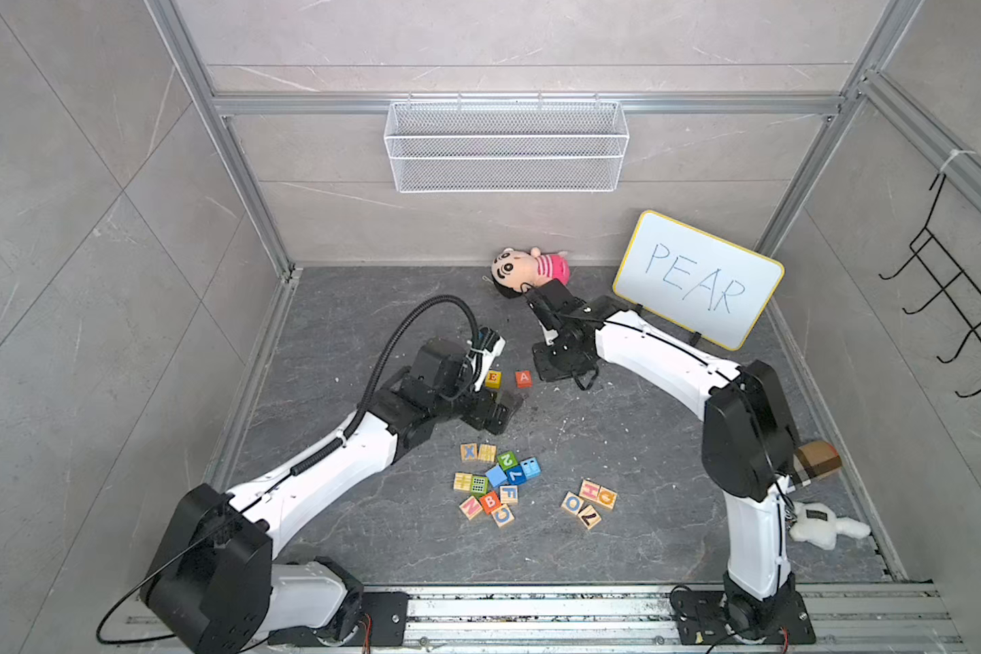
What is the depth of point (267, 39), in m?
0.863
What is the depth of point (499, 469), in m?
0.893
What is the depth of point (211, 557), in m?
0.459
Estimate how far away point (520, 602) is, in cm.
78.0
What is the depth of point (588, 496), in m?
0.863
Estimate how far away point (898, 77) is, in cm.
85.4
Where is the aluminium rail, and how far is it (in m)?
(846, 616), 0.768 m
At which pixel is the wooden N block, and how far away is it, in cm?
(472, 507), 84.9 cm
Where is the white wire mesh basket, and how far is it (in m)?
(427, 155), 0.955 m
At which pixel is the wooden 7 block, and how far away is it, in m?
(589, 516), 0.837 m
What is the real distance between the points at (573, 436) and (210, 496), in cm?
64.8
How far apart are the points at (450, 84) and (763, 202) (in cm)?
74.5
